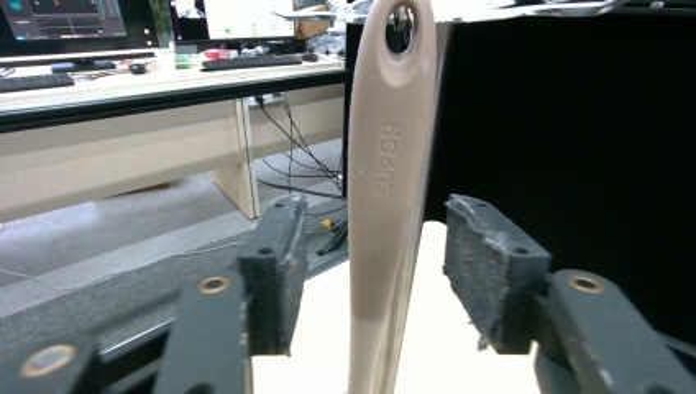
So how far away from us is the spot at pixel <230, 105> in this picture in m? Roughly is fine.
1.5
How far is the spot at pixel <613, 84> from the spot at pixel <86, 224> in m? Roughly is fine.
2.1
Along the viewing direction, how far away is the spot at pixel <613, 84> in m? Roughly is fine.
0.6
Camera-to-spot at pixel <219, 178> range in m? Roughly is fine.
2.1
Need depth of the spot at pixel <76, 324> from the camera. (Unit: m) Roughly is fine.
1.2
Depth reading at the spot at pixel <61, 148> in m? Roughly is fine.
1.2
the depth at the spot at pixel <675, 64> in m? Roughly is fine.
0.6
